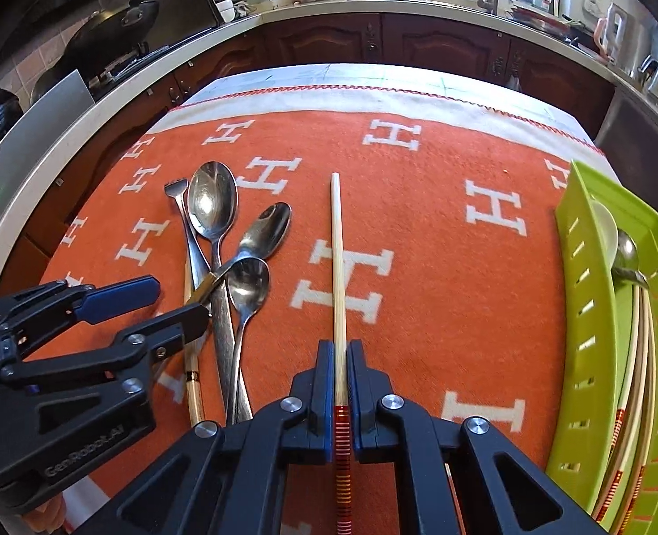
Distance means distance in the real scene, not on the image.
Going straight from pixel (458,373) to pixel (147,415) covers 13 cm.
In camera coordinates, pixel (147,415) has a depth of 6 cm.
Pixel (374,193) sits 18 cm from the camera.
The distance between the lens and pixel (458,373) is 12 cm.
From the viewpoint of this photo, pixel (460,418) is 10 cm away.
